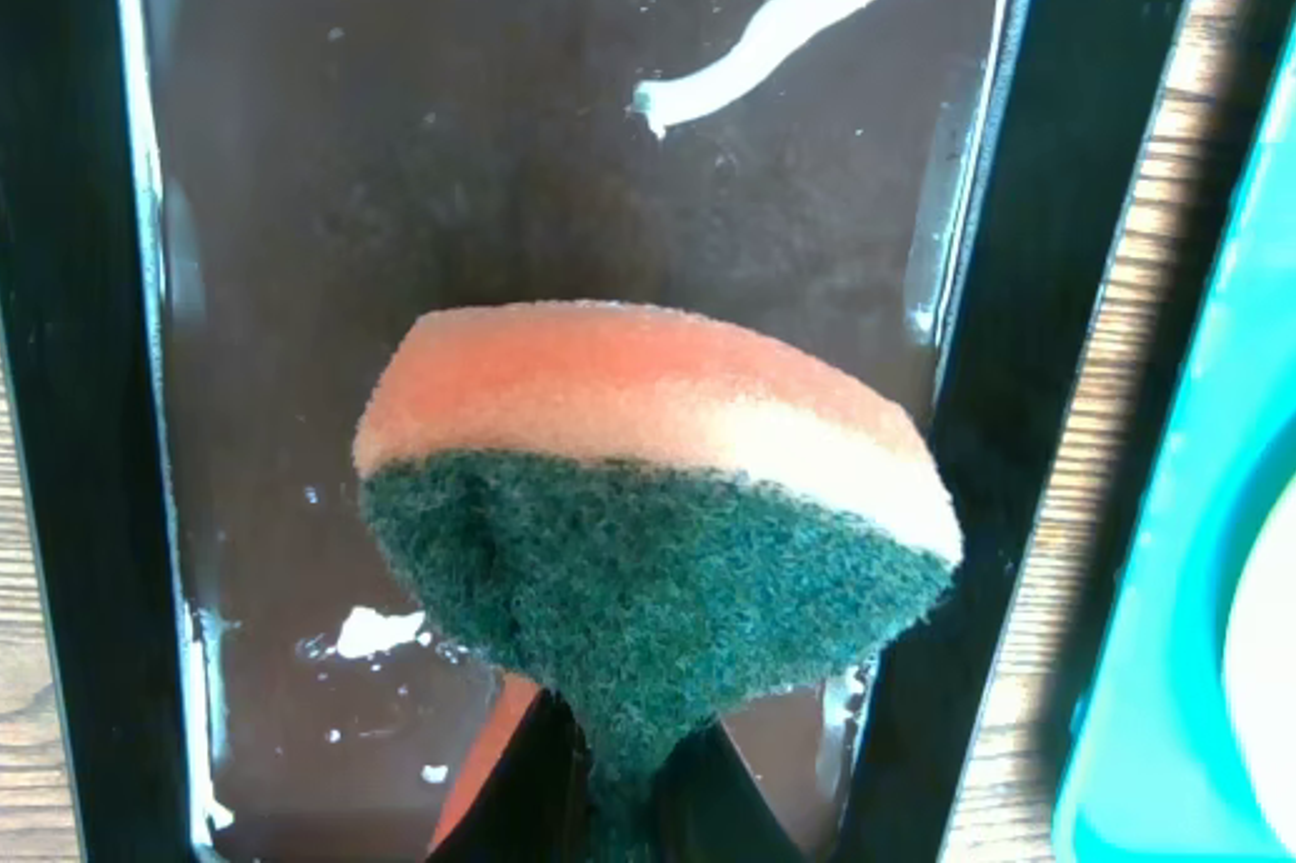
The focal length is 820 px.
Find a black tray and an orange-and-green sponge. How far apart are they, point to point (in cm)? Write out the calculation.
Black tray: at (53, 413), depth ~ 14.7 cm
Orange-and-green sponge: at (654, 526), depth ~ 6.4 cm
Difference across the image ~ 10.6 cm
Depth difference = 14.7 - 6.4 = 8.3 cm
Straight-line distance = sqrt(difference across the image**2 + depth difference**2) = sqrt(10.6**2 + 8.3**2) = 13.5 cm
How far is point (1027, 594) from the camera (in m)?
0.21
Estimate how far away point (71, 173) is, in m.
0.15
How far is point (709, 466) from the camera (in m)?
0.06
